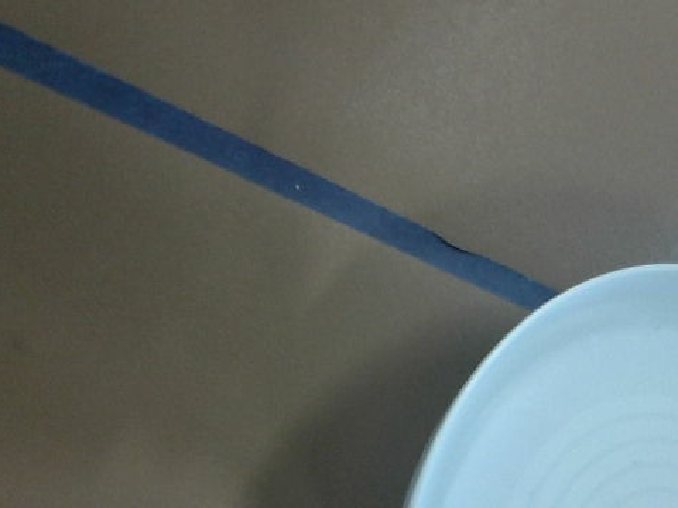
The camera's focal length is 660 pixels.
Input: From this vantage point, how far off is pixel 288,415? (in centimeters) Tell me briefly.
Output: In camera coordinates, pixel 288,415 has a depth of 18.4 centimeters.
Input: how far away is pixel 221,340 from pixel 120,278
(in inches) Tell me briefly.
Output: The distance of pixel 120,278 from pixel 221,340 is about 1.2 inches.
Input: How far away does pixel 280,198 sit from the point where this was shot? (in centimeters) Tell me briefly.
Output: Pixel 280,198 has a depth from the camera of 18.3 centimeters.
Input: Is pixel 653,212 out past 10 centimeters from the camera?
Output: yep
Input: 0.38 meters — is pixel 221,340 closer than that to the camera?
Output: yep
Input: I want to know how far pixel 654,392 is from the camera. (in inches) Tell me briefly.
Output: The distance from the camera to pixel 654,392 is 7.4 inches.
